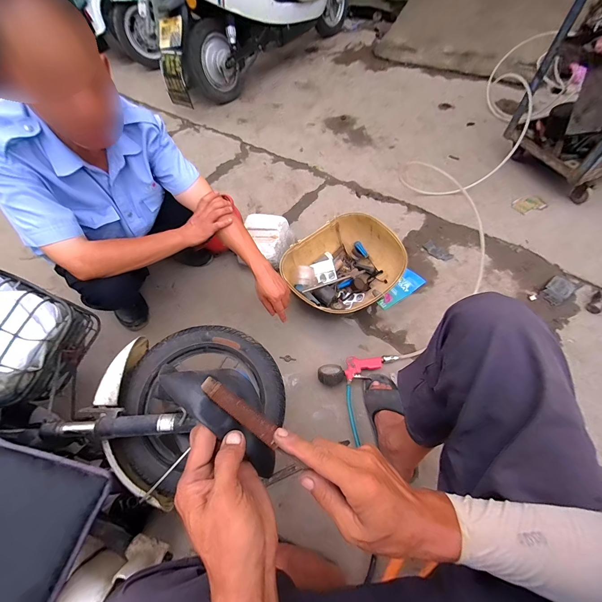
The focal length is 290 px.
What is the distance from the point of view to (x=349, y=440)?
2.546 feet

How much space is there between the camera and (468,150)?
4.591 ft

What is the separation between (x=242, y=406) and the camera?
29.8 cm

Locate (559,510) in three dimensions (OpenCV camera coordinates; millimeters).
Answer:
(264, 214, 300)

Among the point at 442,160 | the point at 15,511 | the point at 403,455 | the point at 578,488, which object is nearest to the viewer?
the point at 578,488

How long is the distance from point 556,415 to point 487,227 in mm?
1039

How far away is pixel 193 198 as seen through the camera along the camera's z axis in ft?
2.567

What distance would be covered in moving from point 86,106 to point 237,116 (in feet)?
4.469

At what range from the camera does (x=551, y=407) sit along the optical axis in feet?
1.169

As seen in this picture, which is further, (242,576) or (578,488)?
(578,488)

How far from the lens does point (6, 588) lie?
360 mm

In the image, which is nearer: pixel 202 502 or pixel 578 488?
pixel 202 502

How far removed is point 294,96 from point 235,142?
1.864ft

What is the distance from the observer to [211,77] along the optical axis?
163.9cm

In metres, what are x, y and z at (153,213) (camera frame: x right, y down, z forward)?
(-0.415, -0.246, 0.824)

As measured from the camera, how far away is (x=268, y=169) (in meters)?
1.464

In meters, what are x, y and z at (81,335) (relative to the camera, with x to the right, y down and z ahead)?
(-0.536, 0.085, 0.716)

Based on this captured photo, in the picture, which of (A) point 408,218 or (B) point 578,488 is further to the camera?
(A) point 408,218

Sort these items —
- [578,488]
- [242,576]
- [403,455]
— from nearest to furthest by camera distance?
1. [242,576]
2. [578,488]
3. [403,455]

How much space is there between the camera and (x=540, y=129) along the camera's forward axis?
4.051ft

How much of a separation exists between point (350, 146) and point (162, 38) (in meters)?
1.093

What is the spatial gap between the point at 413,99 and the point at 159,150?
1532mm

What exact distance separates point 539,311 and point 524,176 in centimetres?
67.7
